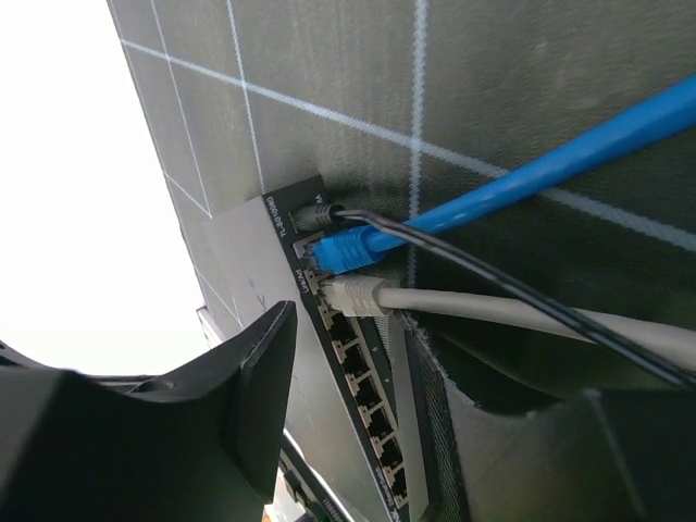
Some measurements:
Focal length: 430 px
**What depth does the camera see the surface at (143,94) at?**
334 mm.

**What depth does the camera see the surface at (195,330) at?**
563 mm.

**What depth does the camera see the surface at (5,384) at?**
35 mm.

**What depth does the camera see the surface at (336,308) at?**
151 mm.

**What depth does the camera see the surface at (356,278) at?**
140 mm.

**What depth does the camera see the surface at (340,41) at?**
120 mm.

